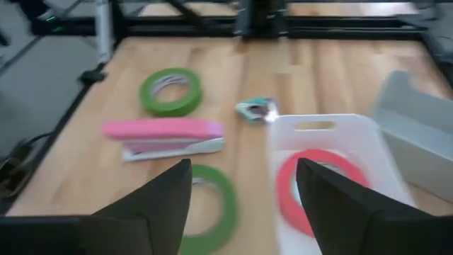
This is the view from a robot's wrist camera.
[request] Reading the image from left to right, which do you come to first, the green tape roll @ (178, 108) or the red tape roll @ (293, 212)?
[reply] the green tape roll
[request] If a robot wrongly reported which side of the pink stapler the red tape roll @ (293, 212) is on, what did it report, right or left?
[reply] left
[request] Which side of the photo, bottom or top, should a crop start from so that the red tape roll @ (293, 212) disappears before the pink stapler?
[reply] bottom
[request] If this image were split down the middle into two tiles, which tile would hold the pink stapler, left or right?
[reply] left
